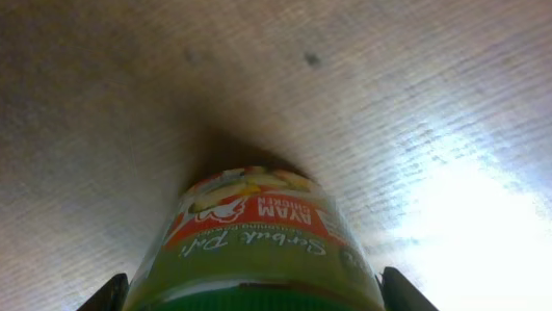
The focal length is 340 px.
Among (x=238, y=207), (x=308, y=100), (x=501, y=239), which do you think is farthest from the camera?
(x=501, y=239)

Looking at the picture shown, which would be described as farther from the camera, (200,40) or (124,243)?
(124,243)

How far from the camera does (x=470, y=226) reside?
129 mm

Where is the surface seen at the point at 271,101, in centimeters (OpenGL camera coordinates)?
(-0.1, 1.7, -10.7)

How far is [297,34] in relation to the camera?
0.10 m

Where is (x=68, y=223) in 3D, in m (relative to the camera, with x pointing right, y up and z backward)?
(-0.075, -0.024, -0.117)

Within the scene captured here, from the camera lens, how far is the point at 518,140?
0.387 feet

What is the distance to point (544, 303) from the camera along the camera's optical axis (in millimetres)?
145

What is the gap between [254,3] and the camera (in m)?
0.10

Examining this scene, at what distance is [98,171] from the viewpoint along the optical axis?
0.11 meters

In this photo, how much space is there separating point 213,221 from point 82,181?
59 mm

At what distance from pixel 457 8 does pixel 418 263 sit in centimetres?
9.1

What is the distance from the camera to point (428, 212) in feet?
0.41

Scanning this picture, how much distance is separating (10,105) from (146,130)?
1.68 inches

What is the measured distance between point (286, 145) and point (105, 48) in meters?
0.06

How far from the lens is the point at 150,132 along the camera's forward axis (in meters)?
0.11

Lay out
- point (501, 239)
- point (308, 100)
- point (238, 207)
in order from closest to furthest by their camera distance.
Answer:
point (238, 207), point (308, 100), point (501, 239)

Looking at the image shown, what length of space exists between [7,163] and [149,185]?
47 mm

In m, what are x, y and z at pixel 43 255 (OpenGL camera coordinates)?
(-0.088, -0.038, -0.121)

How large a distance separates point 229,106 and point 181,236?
4.4cm

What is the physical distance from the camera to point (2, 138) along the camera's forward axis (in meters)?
0.10

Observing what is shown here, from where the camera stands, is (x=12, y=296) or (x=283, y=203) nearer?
(x=283, y=203)
